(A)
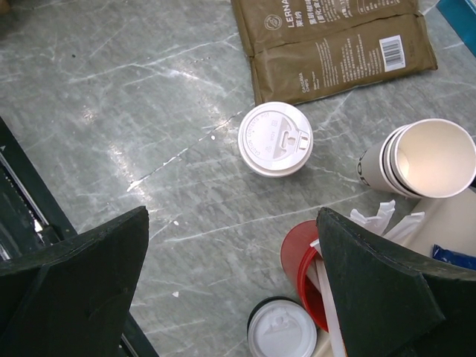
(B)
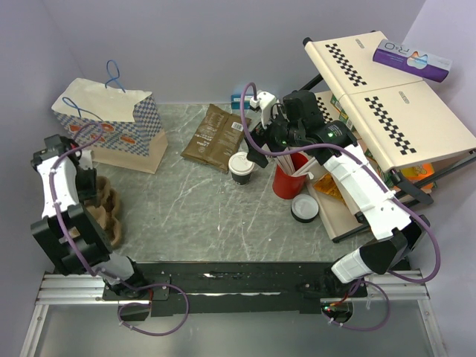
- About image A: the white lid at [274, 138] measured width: 3 in
